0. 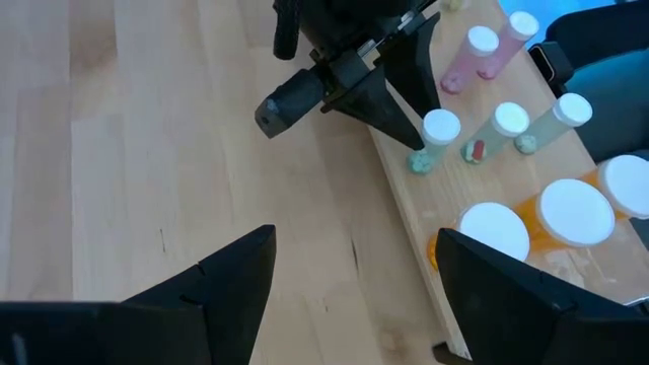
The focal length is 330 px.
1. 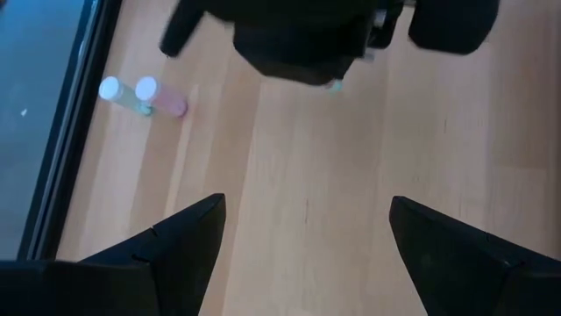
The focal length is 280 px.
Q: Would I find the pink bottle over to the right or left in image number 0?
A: right
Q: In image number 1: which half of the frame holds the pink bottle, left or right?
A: left
